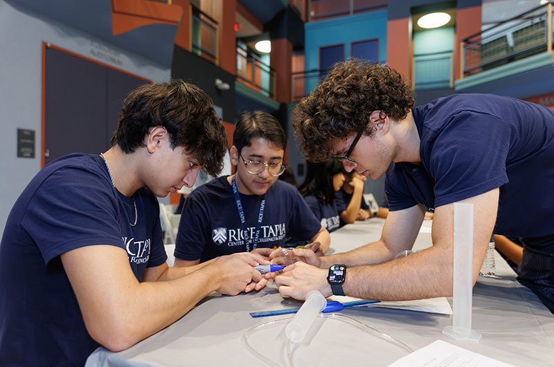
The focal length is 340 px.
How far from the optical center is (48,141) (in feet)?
11.8

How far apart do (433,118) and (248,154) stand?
0.97 m

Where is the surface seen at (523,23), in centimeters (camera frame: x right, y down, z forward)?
(509, -330, 700)

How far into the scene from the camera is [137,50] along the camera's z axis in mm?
4723

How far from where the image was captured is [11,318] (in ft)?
2.93

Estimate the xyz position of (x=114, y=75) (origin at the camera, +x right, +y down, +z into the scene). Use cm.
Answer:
(-211, -141, 439)

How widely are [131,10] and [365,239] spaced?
3988 millimetres

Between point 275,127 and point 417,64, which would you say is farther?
point 417,64

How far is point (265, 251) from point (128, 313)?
30.9 inches

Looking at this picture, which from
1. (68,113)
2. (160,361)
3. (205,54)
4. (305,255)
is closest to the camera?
(160,361)

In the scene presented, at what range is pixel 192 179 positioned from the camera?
3.92 feet

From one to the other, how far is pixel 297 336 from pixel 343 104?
81 centimetres

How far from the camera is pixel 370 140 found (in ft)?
4.14

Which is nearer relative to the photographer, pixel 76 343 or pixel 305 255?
pixel 76 343

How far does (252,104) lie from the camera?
32.3 ft

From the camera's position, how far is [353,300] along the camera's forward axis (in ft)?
3.49

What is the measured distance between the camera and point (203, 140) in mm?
1111

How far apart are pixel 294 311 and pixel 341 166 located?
2.48 m

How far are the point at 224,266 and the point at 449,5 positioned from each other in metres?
10.7

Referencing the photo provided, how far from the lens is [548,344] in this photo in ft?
2.59

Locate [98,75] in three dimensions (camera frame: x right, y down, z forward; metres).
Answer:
(-2.19, -1.33, 4.16)

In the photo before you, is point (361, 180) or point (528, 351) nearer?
point (528, 351)

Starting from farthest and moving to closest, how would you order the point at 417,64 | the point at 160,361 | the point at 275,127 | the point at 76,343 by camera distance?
the point at 417,64
the point at 275,127
the point at 76,343
the point at 160,361
